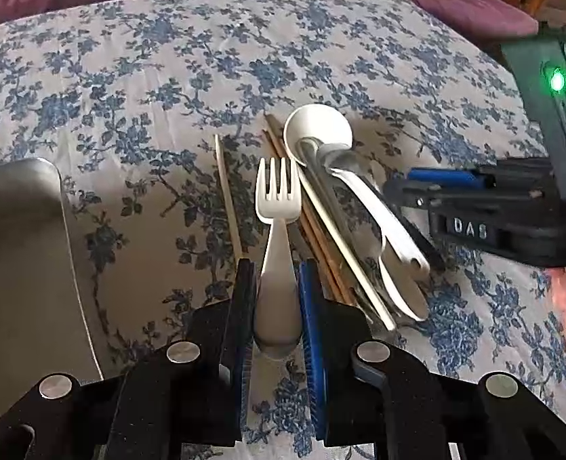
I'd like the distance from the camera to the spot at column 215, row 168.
approximately 33 cm
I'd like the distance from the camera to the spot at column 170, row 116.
approximately 36 cm
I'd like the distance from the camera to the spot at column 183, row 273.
approximately 26 cm
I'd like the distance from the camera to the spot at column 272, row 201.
approximately 18 cm
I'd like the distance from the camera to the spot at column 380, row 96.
approximately 42 cm
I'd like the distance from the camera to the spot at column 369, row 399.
approximately 8 cm
